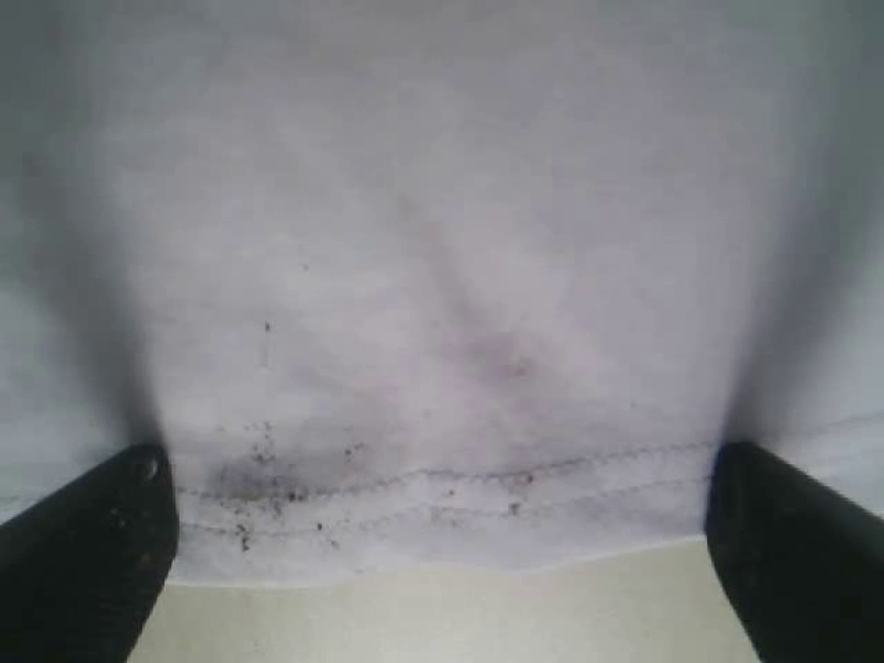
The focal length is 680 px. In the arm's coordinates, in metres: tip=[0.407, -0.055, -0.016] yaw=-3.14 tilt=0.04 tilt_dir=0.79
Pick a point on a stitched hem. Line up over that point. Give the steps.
Stitched hem: pixel (442, 504)
Spot straight below the gripper: (448, 487)
Gap right in the picture ≈ -0.001 m
Gap up in the picture ≈ -0.004 m
Picture right, in the arm's axes = (cos(yaw), sin(yaw)) = (cos(-3.14), sin(-3.14)) = (-1.000, -0.002)
Picture up, in the arm's axes = (-sin(yaw), cos(yaw)) = (0.002, -1.000)
Move = gap right × picture right + gap up × picture up = -0.001 × (-1.000, -0.002) + (-0.004) × (0.002, -1.000) = (0.001, 0.004) m
Target = tip + move = (0.407, -0.055) + (0.001, 0.004) = (0.408, -0.051) m
Length of the move = √(0.001² + 0.004²) = 0.004 m
Already lined up (within 0.02 m)? 0.004 < 0.02, so yes
